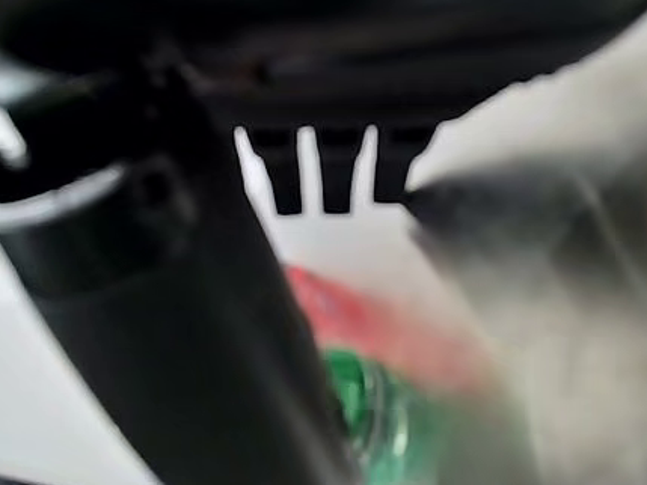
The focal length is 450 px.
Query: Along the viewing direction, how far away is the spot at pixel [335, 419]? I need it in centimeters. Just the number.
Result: 10.2
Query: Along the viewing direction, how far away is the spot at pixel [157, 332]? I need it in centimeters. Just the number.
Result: 6.9
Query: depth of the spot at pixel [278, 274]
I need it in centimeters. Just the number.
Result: 8.5
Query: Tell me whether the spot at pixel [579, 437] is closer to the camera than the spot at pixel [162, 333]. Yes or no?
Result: No
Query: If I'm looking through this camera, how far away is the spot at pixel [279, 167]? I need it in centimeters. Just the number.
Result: 13.4
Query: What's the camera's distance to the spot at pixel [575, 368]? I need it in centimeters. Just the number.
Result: 20.4
